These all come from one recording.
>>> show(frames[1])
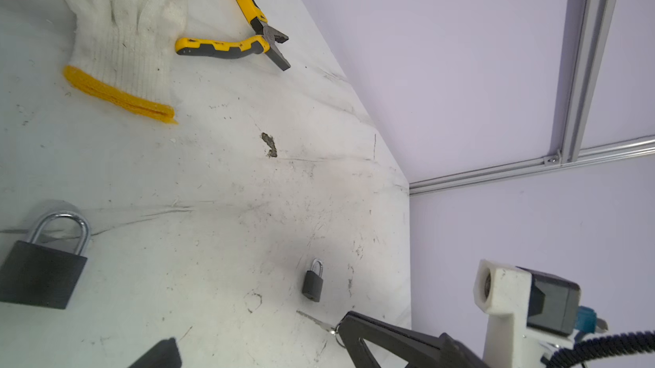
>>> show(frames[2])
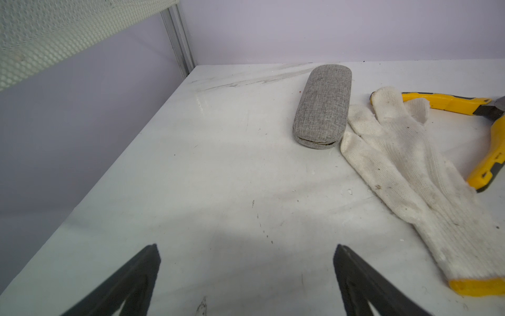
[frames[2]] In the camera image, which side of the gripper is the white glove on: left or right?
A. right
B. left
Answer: A
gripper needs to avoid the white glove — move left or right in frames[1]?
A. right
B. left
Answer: A
